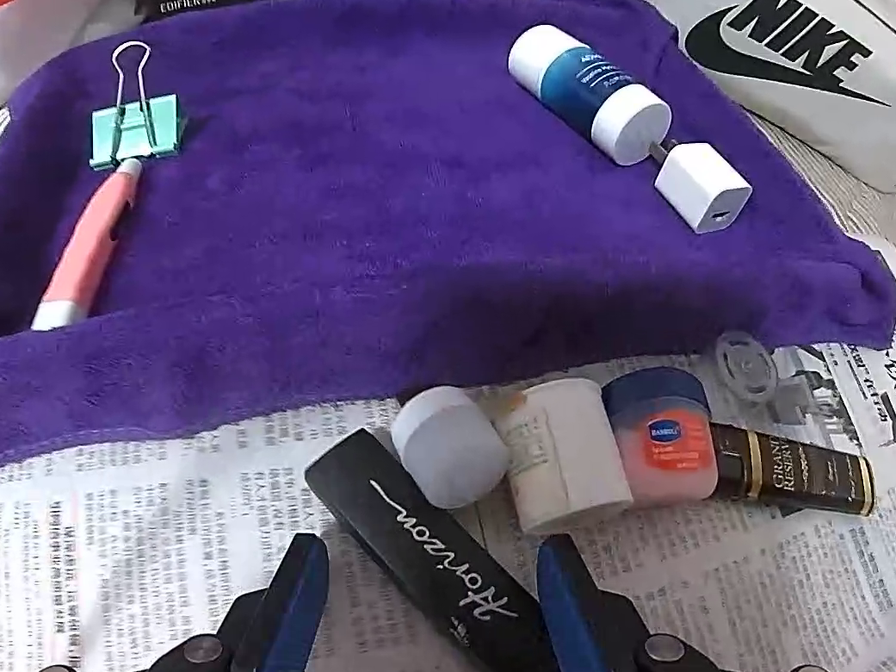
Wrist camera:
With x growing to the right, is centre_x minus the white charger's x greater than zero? No.
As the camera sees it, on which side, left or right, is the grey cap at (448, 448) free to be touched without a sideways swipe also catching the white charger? Left.
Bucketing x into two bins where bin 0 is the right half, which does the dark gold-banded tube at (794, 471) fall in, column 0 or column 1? Column 0.
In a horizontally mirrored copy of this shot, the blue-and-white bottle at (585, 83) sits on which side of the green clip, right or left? Left.
